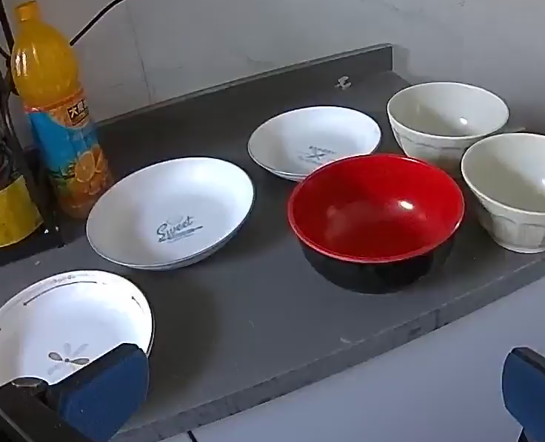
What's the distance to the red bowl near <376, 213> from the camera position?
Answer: Depth: 56.1 cm.
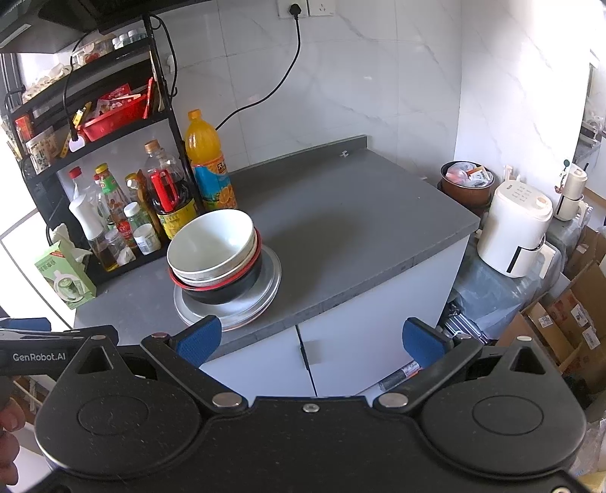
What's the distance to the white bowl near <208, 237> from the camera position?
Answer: Depth: 47.8 cm.
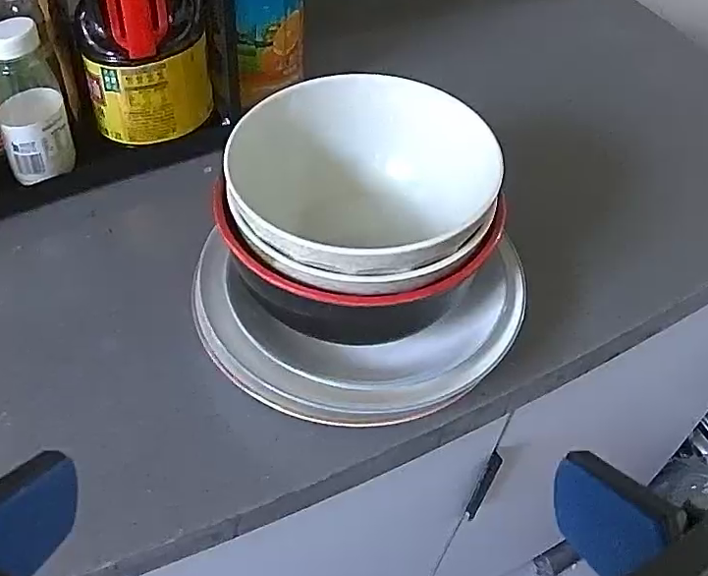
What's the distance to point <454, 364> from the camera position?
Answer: Depth: 42.2 cm.
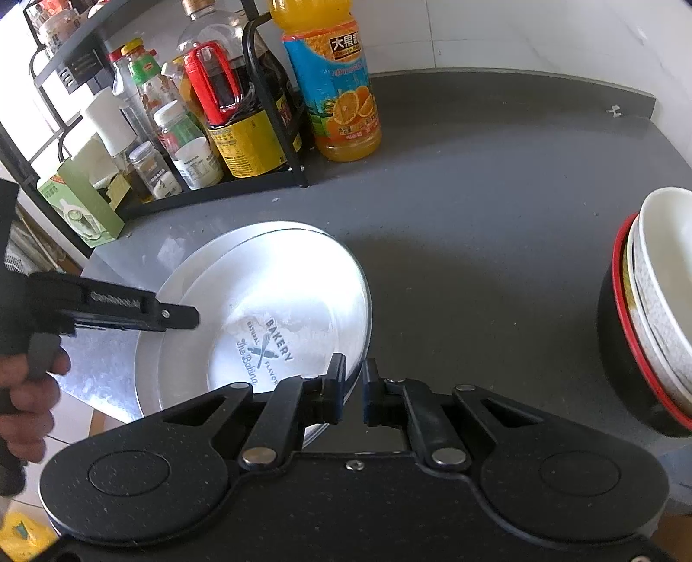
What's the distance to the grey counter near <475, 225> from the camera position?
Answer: Depth: 27.2 cm.
